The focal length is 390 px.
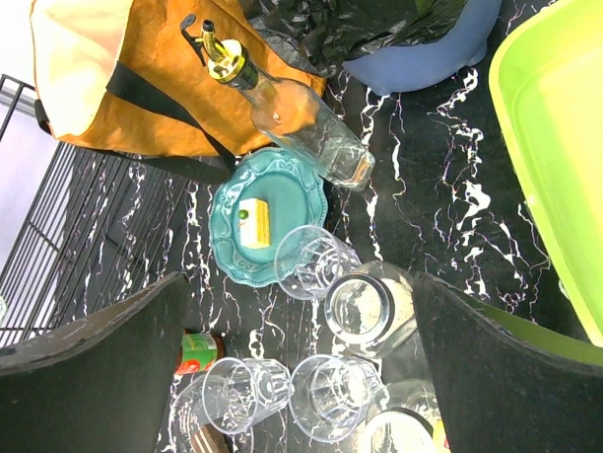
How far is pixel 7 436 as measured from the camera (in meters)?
0.060

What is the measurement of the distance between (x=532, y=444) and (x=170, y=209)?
2.248ft

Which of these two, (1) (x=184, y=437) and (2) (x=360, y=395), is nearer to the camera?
(2) (x=360, y=395)

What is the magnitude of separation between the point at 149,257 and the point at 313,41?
516 millimetres

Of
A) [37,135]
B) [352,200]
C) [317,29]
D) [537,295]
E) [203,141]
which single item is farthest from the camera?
[37,135]

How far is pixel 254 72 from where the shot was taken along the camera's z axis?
1.034ft

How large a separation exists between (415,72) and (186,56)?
0.259 meters

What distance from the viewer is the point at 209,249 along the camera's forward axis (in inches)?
24.72

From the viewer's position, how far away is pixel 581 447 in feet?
0.202

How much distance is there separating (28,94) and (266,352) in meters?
0.785

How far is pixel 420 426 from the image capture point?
321 mm

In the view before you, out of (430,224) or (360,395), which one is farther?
(430,224)

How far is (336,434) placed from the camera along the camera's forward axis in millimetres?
390

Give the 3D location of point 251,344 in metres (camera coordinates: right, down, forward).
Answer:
(-0.071, 0.169, 0.547)

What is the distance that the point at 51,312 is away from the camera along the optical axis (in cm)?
81.4

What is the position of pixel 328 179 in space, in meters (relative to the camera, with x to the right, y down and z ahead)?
(0.034, -0.059, 0.483)

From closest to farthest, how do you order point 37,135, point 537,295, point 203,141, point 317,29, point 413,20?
point 317,29 → point 413,20 → point 537,295 → point 203,141 → point 37,135

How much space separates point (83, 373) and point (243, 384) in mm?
422

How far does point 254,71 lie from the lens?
315 mm

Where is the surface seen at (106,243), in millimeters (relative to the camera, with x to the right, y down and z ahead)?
(-389, 34, 771)

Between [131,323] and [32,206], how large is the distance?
0.927 meters

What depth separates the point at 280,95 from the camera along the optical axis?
0.345 metres

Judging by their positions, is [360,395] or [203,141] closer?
[360,395]
